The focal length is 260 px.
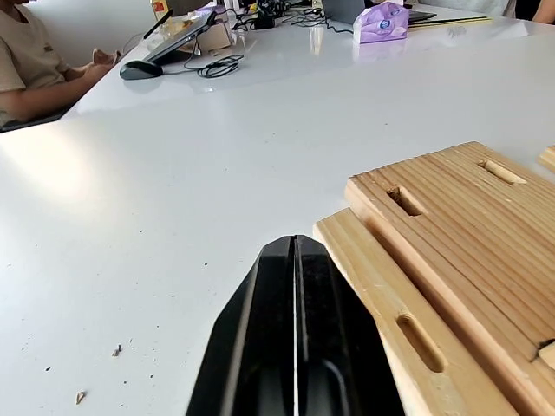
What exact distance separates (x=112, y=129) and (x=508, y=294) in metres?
0.532

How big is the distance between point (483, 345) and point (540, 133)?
0.299m

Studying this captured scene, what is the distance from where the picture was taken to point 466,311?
14.0cm

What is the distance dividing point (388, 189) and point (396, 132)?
15.3 cm

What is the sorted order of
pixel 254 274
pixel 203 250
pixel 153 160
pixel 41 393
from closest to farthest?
1. pixel 254 274
2. pixel 41 393
3. pixel 203 250
4. pixel 153 160

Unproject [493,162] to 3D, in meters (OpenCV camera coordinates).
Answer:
(0.178, -0.054, 0.226)

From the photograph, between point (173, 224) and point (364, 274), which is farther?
point (173, 224)

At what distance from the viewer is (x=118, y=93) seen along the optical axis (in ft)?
1.889

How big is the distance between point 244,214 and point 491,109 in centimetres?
35.3

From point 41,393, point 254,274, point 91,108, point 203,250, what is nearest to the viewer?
point 254,274

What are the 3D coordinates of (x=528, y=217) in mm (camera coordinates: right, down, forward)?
(166, -6, 179)

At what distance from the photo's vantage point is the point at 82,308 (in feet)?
0.634

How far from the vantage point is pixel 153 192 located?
28.9cm

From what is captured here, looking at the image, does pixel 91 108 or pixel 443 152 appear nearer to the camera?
pixel 443 152

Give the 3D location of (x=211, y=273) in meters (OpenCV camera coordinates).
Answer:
(-0.058, 0.037, 0.204)

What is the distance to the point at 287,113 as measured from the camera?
40.3 centimetres

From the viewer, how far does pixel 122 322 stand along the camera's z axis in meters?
0.181

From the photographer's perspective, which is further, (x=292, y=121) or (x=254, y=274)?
(x=292, y=121)

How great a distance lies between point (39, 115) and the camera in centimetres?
85.8

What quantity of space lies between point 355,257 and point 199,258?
0.124 meters

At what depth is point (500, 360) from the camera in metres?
0.124

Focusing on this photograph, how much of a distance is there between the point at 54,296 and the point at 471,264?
0.295m

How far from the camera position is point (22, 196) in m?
0.312
